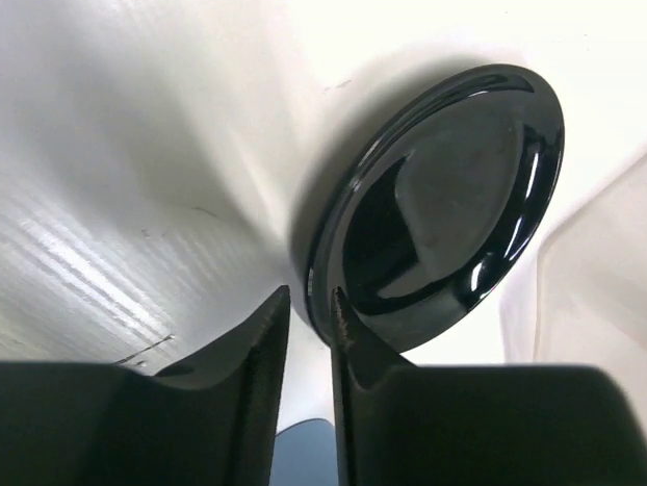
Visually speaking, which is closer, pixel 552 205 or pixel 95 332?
pixel 95 332

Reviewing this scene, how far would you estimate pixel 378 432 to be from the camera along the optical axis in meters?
0.045

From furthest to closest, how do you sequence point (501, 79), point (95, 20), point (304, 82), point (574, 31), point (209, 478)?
point (574, 31), point (501, 79), point (304, 82), point (95, 20), point (209, 478)

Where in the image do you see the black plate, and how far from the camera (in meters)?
(449,201), 0.188 meters

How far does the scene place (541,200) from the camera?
213 mm

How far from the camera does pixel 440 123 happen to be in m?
0.155

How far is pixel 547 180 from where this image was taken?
0.206m

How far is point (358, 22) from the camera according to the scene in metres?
0.130

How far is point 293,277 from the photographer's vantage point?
17.5 cm

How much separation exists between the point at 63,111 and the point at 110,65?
17mm

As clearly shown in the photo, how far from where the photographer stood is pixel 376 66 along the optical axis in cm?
14.2

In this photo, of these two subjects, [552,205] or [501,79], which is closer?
[501,79]

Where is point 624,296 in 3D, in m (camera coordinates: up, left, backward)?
(-0.032, -0.182, -0.243)

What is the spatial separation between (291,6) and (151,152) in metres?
0.058

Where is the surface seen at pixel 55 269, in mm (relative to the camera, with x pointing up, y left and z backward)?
(-8, 80, -121)

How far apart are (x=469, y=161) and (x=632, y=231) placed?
163mm

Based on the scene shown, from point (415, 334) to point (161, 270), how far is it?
142 millimetres

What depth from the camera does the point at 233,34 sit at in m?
0.113
